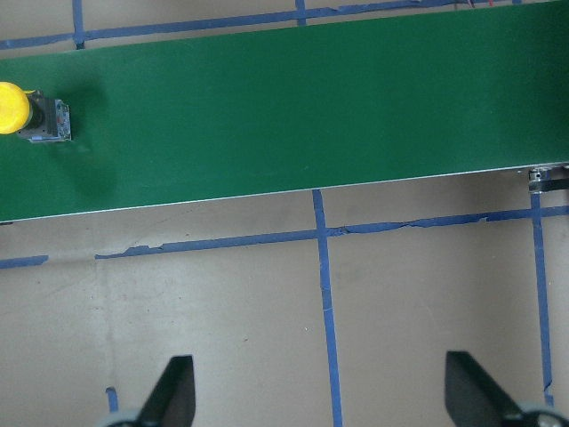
In this image, the yellow button sits on the gripper's left.
The along-axis distance from the fingertips to the yellow button works out to 6 inches.
To line up on the yellow button, the camera view shows the gripper should go up.
